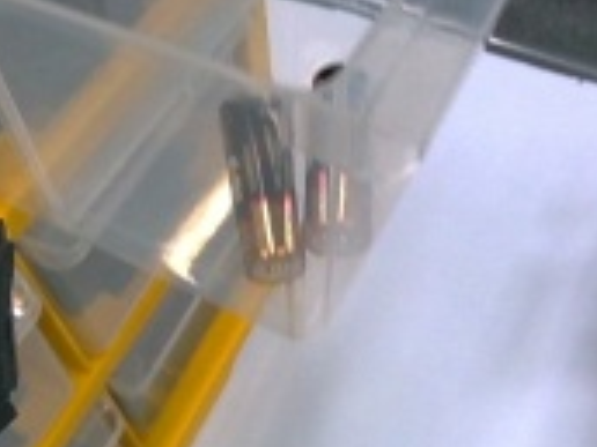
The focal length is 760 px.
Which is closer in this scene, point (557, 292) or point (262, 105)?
point (262, 105)

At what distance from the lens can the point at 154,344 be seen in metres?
0.289

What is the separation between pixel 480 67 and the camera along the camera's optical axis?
50.5 centimetres

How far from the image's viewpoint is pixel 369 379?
0.386 metres

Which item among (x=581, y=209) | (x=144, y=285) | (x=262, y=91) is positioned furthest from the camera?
(x=581, y=209)

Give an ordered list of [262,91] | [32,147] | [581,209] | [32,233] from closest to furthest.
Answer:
[262,91] → [32,147] → [32,233] → [581,209]

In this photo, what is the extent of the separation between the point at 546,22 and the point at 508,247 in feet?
3.497

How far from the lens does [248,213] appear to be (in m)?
0.129

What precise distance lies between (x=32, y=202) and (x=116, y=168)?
0.143 feet

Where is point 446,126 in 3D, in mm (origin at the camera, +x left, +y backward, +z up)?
(-91, -478, 60)

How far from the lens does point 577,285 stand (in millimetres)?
413

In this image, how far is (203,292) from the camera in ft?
0.550

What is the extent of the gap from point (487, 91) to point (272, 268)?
0.382m

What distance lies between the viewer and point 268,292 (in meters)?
0.152

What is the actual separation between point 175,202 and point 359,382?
26.6 centimetres

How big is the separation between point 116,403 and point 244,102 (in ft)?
0.675

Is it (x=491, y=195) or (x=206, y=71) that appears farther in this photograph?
(x=491, y=195)

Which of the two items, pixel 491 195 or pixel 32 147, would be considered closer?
pixel 32 147

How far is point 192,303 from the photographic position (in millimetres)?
306

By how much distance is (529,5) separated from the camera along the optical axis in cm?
137.5

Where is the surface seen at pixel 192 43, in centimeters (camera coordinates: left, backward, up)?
(2.9, -20.8, 5.0)

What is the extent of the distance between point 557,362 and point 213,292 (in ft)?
0.903

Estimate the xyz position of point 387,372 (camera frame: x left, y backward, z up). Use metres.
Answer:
(-0.045, -0.388, -0.076)
